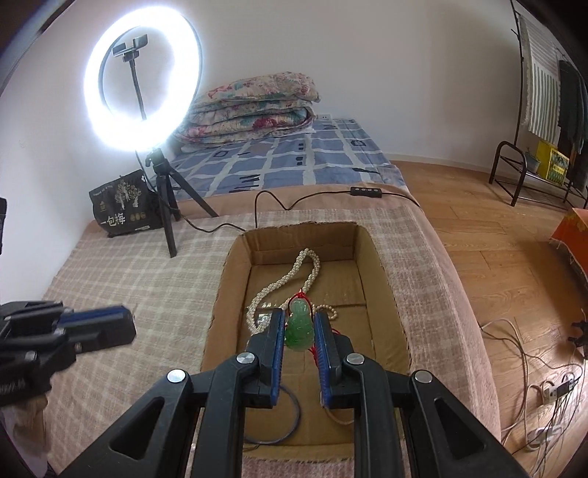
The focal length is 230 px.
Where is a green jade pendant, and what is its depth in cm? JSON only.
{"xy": [298, 334], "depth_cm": 11.5}
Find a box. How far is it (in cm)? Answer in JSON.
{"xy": [352, 281], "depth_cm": 29.2}
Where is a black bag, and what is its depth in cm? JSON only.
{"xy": [125, 206], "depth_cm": 42.9}
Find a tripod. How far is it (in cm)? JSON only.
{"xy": [160, 160], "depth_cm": 33.4}
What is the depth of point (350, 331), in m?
0.244
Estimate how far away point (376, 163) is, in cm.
64.4
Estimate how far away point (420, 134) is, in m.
1.273
